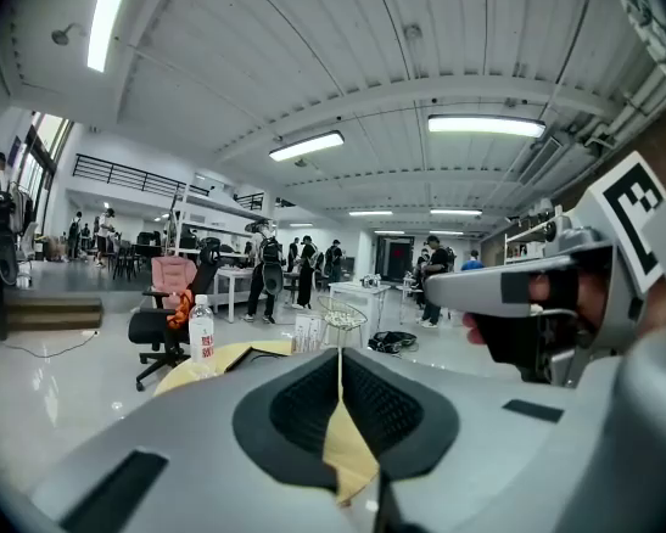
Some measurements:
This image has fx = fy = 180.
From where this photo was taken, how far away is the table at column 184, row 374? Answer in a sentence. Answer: The table at column 184, row 374 sits about 0.40 m away.
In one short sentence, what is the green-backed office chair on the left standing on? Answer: The chair's backrest is pink rather than green, and it stands on a shiny, pale floor.
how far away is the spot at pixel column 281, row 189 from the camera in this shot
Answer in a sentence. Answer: It's 4.40 m away.
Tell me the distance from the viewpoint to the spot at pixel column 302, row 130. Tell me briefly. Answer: Roughly 2.28 m.
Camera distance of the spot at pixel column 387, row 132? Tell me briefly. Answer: Roughly 2.13 m.
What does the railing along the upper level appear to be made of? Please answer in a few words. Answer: Dark-painted metal
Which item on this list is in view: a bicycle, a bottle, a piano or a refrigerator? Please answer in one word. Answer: Bottle
